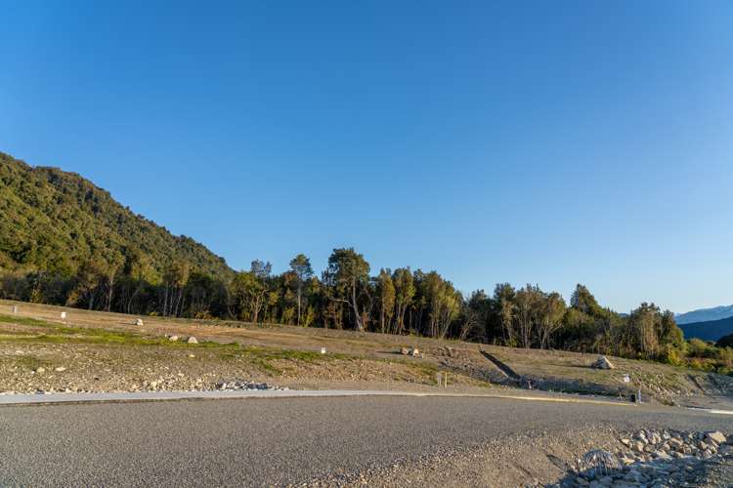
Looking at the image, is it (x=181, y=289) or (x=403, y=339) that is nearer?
(x=403, y=339)

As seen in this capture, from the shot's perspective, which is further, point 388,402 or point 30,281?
point 30,281

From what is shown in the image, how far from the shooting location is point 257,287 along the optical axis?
235ft

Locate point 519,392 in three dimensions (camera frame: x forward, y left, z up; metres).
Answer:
(24.09, -8.53, -8.31)

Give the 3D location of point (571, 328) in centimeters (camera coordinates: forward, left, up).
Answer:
(6544, -3102, -1281)

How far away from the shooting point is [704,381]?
4159cm

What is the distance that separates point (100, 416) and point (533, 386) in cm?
3157

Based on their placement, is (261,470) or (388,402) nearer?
(261,470)

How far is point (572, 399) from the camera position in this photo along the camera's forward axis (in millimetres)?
22938

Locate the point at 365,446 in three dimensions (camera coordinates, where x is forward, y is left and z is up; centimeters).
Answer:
(879, 3, -413)

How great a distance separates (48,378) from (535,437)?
15.7m

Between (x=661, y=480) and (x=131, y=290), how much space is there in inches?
3211

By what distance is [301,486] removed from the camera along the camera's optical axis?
20.4ft

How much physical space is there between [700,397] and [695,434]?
2586 centimetres

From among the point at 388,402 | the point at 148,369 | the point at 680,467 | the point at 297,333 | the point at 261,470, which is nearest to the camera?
the point at 261,470

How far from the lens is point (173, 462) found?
688 centimetres

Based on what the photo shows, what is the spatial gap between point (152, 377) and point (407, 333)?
185 ft

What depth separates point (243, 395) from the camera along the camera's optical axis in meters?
13.1

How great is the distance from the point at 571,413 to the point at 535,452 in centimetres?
766

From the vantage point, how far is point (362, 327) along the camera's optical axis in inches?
2557

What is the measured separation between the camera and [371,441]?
9.20 metres

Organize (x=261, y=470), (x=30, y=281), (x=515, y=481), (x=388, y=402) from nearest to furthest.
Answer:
(x=261, y=470) < (x=515, y=481) < (x=388, y=402) < (x=30, y=281)

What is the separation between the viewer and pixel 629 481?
32.1 ft
